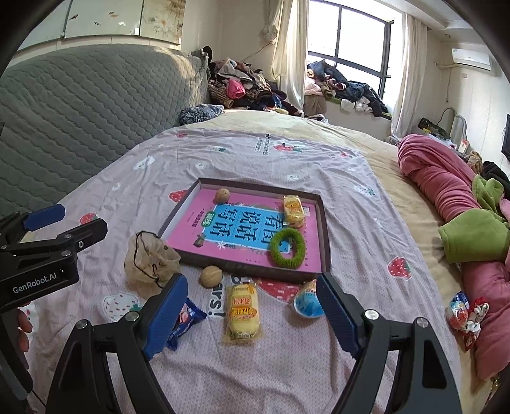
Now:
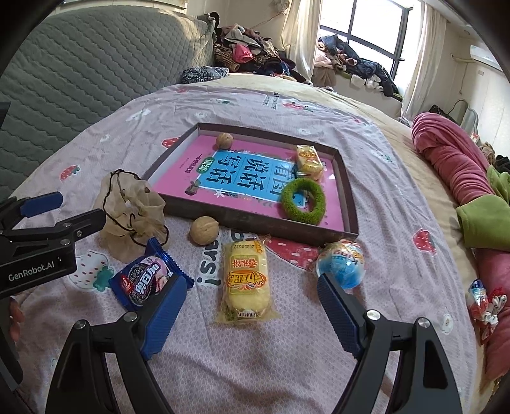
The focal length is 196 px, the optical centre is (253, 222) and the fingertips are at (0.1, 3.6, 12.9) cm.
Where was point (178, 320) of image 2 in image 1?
[196, 341]
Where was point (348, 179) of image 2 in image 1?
[327, 223]
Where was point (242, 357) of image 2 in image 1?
[242, 365]
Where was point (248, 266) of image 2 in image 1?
[244, 303]
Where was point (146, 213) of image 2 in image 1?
[166, 265]
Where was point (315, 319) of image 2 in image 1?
[295, 338]
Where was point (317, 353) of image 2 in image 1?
[296, 362]
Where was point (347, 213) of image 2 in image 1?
[324, 254]
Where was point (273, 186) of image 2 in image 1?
[263, 236]
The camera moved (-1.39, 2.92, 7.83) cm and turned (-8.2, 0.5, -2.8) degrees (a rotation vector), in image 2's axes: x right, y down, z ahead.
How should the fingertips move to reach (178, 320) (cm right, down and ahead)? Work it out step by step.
In image 1: (196, 341)
Lens distortion: too large to triangulate
Estimated depth ~ 15.8 cm
Right of the camera ~ -7.0 cm
Down from the camera ~ 9.1 cm
Offset = (right, down, depth) - fingertips = (-7.0, 9.1, 15.8) - (0.1, 3.6, 12.9) = (-7.1, 5.5, 2.9) cm
Between the fingers? no
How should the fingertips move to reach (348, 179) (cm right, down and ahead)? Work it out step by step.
In image 1: (327, 223)
Lens distortion: too large to triangulate
Estimated depth ~ 29.2 cm
Right of the camera ~ 15.7 cm
Down from the camera ~ -7.2 cm
Offset = (right, down, depth) - fingertips = (15.7, -7.2, 29.2) - (0.1, 3.6, 12.9) = (15.6, -10.8, 16.3) cm
Between the fingers? no
